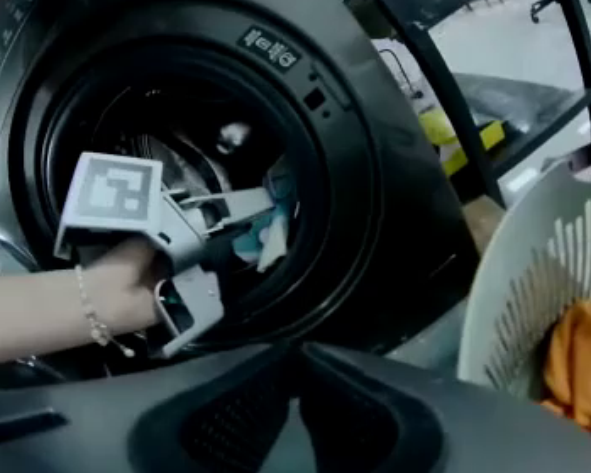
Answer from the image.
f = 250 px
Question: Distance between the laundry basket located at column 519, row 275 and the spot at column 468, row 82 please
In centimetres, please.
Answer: around 101.7 cm

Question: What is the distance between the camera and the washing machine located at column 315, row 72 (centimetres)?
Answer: around 21.7 cm

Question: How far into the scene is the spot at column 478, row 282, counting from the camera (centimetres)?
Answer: around 14.9 cm

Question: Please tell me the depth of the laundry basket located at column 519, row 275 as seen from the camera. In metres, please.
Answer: around 0.186 m

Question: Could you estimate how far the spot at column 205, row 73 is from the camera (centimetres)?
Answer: around 21.2 cm

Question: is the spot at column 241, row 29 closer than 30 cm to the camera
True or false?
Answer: true

